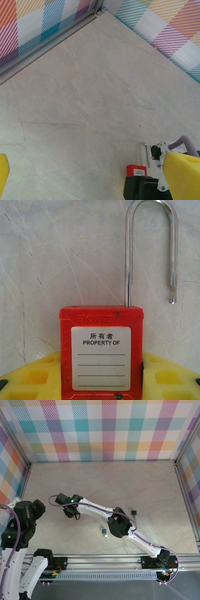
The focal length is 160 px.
Query: Sideways distance, fingertips to the padlock located at column 136, row 170? No need to be exact.
Result: Right: 110 millimetres.
